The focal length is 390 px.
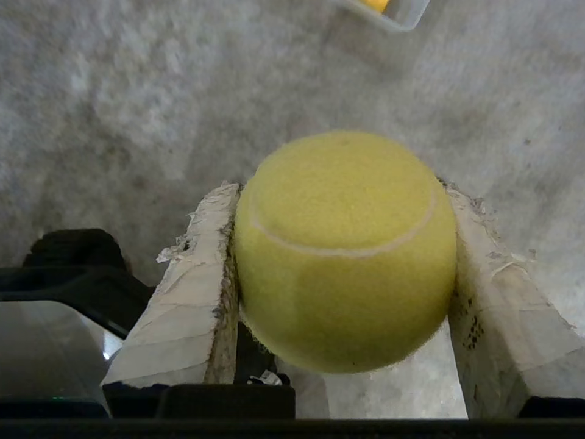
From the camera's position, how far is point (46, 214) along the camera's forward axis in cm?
55.9

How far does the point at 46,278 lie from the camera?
349 millimetres

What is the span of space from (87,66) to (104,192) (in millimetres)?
163

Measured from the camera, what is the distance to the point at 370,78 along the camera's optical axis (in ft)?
1.569

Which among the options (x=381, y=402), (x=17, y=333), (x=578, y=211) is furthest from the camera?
(x=381, y=402)

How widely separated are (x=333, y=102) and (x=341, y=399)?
1.450 feet

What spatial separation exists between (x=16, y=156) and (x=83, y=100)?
127mm

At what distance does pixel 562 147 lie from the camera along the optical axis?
1.586 feet

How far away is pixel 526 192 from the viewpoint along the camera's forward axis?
500mm

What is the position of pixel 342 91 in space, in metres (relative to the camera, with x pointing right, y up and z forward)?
(0.062, 0.158, 0.484)

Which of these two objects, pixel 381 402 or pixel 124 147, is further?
pixel 381 402

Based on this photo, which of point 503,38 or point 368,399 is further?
point 368,399

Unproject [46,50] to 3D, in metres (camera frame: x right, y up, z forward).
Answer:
(-0.312, 0.214, 0.503)

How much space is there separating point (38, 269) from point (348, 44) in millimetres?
408

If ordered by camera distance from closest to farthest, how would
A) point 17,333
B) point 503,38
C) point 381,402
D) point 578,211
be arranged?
point 17,333 < point 503,38 < point 578,211 < point 381,402

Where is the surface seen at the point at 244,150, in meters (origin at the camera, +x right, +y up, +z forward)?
(-0.063, 0.089, 0.513)

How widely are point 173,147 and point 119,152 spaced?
2.97 inches

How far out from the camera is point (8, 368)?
0.330 meters

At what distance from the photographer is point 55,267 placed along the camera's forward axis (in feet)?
1.200

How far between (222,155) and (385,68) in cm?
23.2

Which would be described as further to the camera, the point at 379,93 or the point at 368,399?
the point at 368,399

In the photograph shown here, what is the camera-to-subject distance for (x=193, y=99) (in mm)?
502

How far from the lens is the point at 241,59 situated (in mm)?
485
